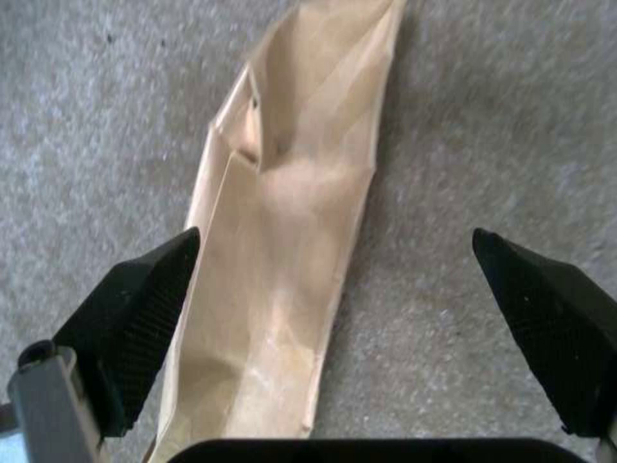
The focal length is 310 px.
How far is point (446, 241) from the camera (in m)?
0.172
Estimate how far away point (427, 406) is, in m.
0.180
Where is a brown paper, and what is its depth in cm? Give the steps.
Location: (288, 168)
Edge pixels: (190, 209), (352, 248)
Size in pixels = sqrt((352 - 190)^2 + (248 - 209)^2) = 167 px
True size: about 9.5 cm
Distance = focal length * true size / size in pixels = 310 * 9.5 / 167 = 17.6 cm
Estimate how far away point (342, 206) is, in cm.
16.9
